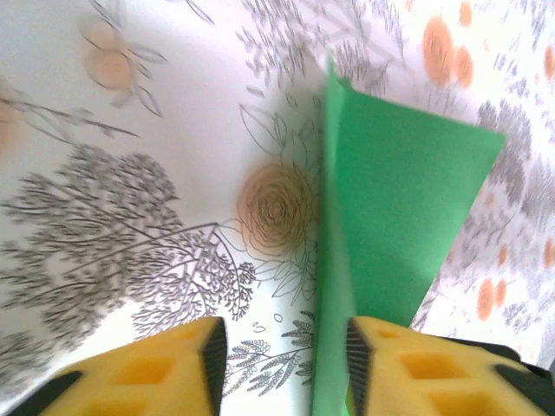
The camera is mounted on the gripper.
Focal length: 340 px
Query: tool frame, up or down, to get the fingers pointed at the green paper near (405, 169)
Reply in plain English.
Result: For pointing at the green paper near (405, 169), the required vertical shift in gripper coordinates is up.
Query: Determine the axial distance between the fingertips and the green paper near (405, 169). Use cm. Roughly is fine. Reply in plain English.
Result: The axial distance from the jaws to the green paper near (405, 169) is 6 cm.
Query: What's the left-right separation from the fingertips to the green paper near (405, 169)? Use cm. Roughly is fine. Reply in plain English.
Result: For the fingers to line up with the green paper near (405, 169), the hand should shift 5 cm right.
